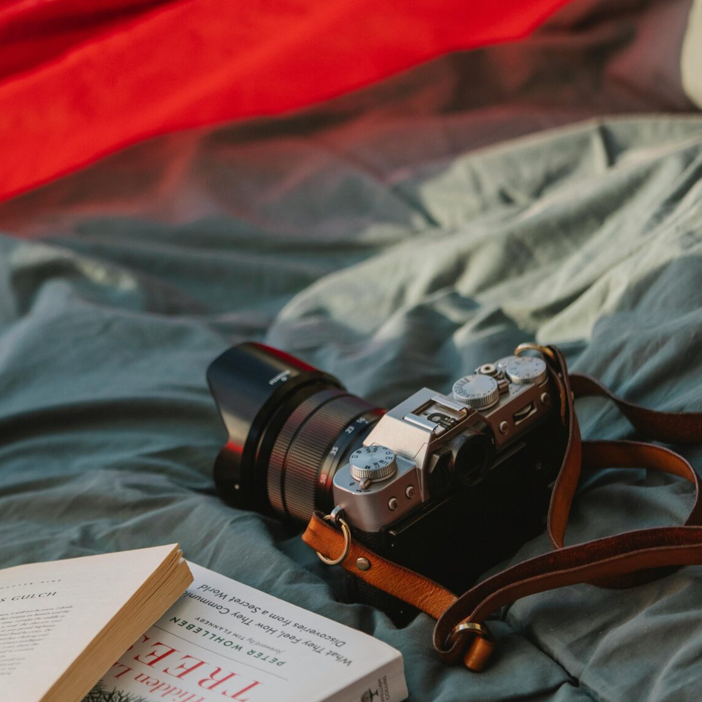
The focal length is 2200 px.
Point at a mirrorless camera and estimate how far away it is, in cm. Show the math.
Position in the image: (394, 459)
Edges: (224, 424), (549, 488)
Size in the image = √((549 − 224)² + (488 − 424)²) = 331 px
Real size ≈ 12.6 cm
Distance = focal length × real size / size in the image = 2200 × 12.6 / 331 = 83.7 cm
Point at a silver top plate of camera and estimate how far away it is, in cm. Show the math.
Position in the image: (437, 435)
Edges: (337, 503), (546, 364)
Size in the image = √((546 − 337)² + (503 − 364)²) = 251 px
Real size ≈ 9.2 cm
Distance = focal length × real size / size in the image = 2200 × 9.2 / 251 = 80.6 cm
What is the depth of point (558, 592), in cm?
81.3
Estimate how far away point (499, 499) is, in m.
0.836
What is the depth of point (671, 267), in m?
0.922
